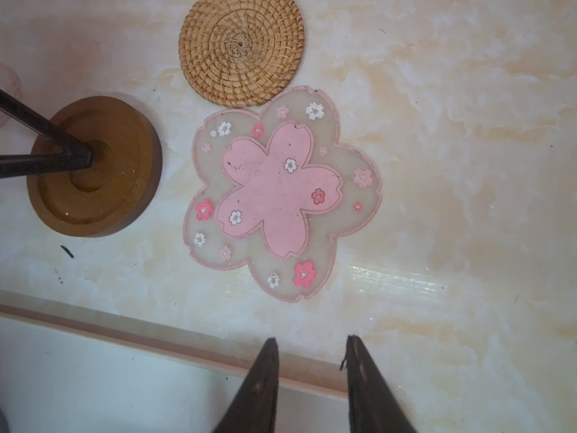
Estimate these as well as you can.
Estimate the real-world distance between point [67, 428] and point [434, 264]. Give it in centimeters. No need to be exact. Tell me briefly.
In the real scene, point [67, 428] and point [434, 264] are separated by 28 cm, point to point.

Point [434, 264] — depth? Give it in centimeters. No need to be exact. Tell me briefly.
From the lens, point [434, 264] is about 17 cm away.

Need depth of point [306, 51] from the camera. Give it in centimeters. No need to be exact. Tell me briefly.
The range from the camera to point [306, 51] is 21 cm.

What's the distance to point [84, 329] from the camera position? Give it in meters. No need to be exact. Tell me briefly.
Point [84, 329] has a depth from the camera of 0.21 m.

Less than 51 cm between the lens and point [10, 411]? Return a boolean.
true

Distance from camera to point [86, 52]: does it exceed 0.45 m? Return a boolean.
false

